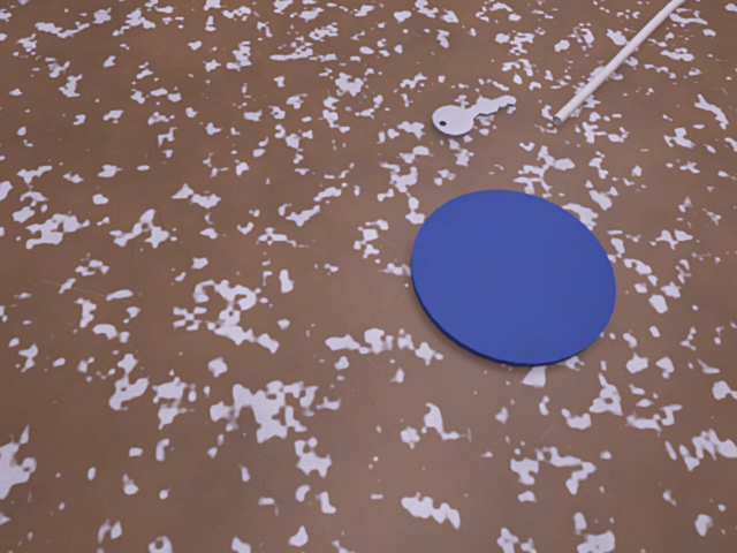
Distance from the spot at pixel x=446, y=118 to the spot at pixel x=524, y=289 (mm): 109
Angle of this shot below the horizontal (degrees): 58
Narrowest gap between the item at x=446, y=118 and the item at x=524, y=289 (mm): 39
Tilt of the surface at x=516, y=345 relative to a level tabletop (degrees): 0
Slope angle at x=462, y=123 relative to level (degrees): 0
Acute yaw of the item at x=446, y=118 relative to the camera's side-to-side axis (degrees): 37
